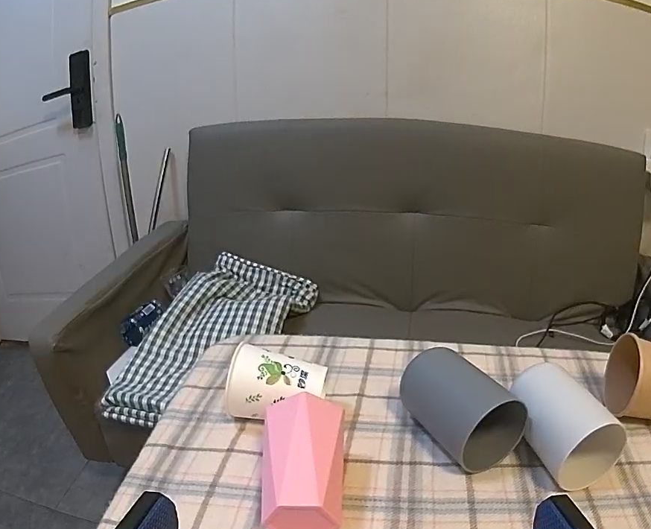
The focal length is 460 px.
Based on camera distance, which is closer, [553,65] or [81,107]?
[553,65]

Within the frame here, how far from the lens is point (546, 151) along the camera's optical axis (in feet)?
3.11

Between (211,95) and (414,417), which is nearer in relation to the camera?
(414,417)

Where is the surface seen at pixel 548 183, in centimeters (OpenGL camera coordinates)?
(50.0, 20.8, -95.8)

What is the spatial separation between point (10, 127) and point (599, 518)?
1817 mm

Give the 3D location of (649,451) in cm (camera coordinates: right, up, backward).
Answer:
(30.4, -15.7, -32.2)

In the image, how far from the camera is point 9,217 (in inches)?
55.92

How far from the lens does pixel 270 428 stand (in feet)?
1.01

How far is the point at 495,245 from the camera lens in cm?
100.3

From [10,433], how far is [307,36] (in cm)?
138.6

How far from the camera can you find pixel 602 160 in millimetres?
922

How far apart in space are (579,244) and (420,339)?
451 mm

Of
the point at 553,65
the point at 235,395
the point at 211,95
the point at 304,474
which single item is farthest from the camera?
the point at 211,95

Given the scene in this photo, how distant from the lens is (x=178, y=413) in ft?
1.32

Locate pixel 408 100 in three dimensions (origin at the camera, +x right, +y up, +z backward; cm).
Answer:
(19.3, 41.1, -106.6)

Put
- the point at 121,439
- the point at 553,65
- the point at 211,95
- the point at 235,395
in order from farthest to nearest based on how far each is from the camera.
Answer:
the point at 211,95
the point at 553,65
the point at 121,439
the point at 235,395

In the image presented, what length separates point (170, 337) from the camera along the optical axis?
0.86 meters

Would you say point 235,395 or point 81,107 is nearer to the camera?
point 235,395

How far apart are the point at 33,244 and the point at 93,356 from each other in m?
0.91

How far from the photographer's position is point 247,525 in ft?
0.92

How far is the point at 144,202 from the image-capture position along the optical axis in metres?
1.29

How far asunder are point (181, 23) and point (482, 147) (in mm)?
849

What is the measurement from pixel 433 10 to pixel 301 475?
42.58 inches
